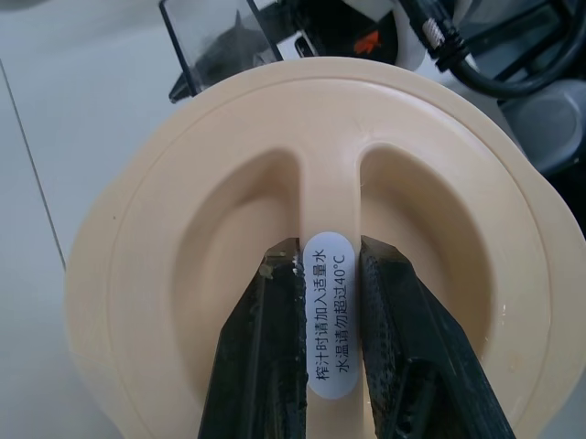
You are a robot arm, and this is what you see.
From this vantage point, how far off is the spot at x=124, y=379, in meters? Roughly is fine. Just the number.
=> 0.09
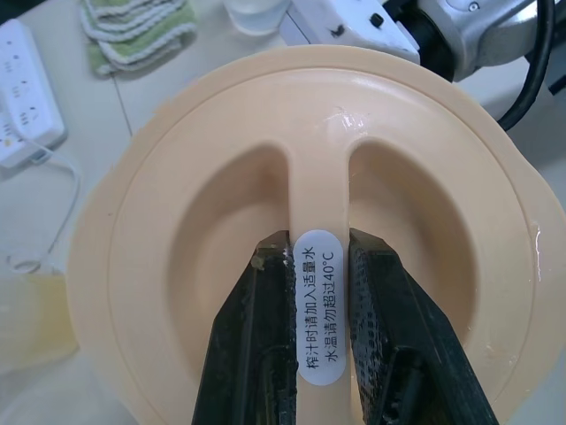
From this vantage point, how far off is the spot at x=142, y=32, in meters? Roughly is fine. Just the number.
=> 0.39
